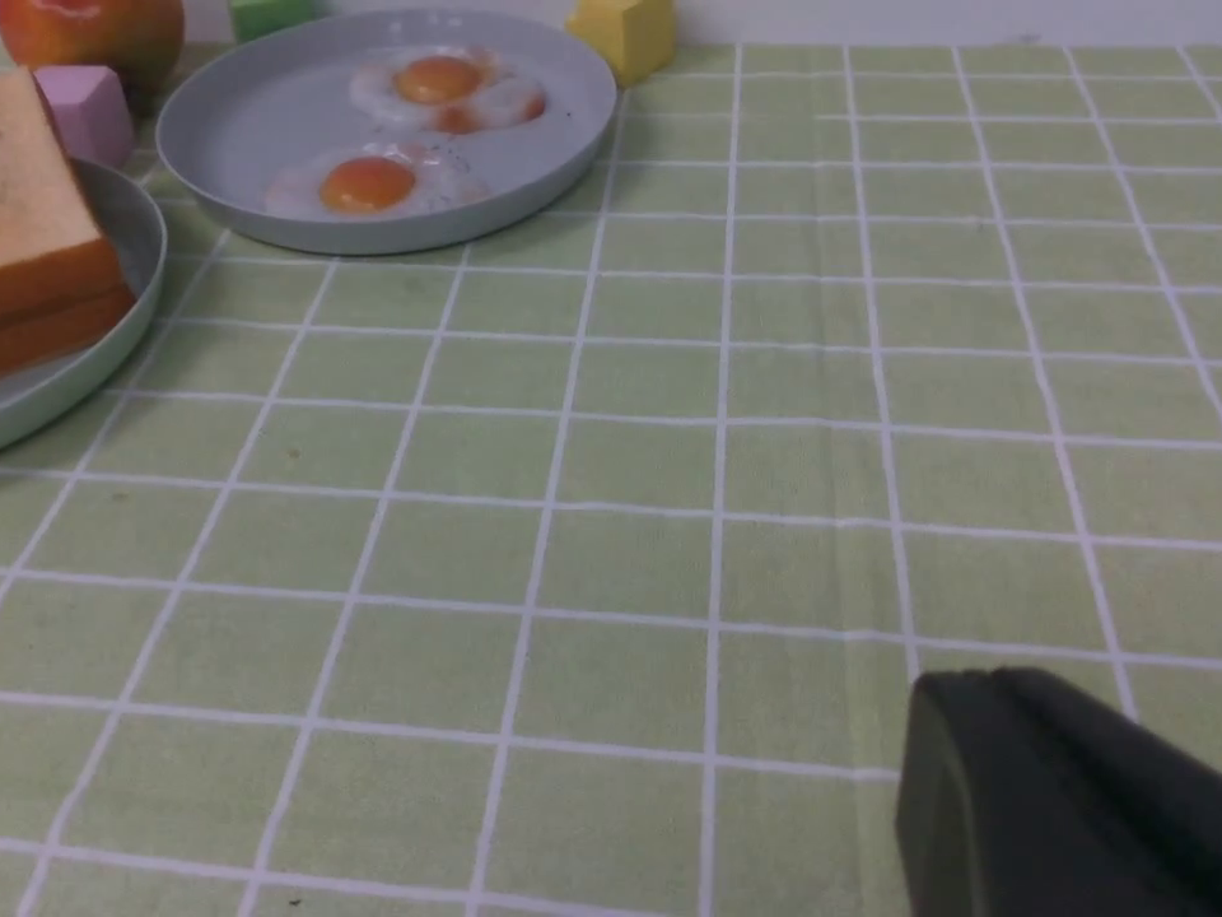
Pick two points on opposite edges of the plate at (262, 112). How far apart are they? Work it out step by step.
Real span ≈ 18.3 cm
Opposite edges: (157, 139), (608, 125)
Apparent span = sqrt((608 - 157)^2 + (139 - 125)^2) = 451 px
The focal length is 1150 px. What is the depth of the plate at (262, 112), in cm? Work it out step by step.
Distance = focal length * real span / apparent span = 1150 * 18.3 / 451 = 46.7 cm
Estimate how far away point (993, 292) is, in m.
0.387
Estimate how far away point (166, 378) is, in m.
0.383
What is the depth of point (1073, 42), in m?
0.515
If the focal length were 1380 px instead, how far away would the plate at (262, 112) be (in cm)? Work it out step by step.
Distance = focal length * real span / apparent span = 1380 * 18.3 / 451 = 56.0 cm
